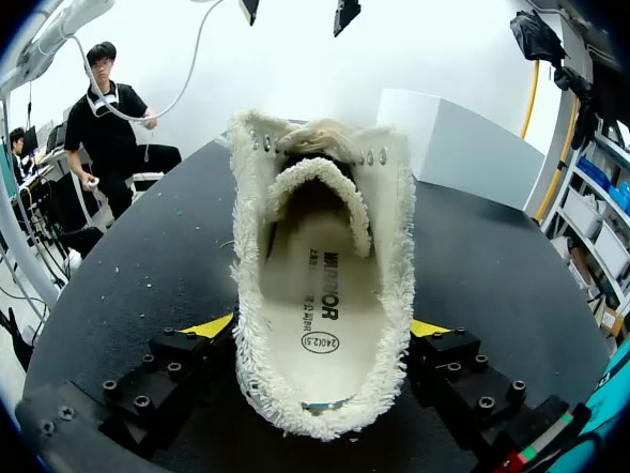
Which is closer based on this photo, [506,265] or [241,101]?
[506,265]

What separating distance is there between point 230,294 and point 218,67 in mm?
1331

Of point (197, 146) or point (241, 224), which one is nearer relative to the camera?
point (241, 224)

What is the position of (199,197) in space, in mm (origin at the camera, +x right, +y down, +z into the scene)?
(-126, -43, 223)

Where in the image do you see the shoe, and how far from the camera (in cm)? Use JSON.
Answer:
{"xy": [320, 275], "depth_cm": 12.4}

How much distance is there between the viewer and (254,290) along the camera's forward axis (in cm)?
8.1

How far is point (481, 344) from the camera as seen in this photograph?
4.49 inches

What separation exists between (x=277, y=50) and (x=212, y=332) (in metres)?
1.25

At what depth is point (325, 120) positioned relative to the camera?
154mm

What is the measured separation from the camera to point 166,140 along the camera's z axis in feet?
3.89

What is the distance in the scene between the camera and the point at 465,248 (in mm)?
199

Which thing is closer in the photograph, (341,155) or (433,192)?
(341,155)

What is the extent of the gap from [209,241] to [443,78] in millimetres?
1208

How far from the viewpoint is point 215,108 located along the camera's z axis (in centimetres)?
106.3

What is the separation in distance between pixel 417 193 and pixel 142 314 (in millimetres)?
328

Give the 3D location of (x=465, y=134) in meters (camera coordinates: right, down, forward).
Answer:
(0.231, -0.159, 0.265)

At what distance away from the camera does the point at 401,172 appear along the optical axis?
0.09 metres

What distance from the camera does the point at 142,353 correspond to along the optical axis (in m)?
0.09
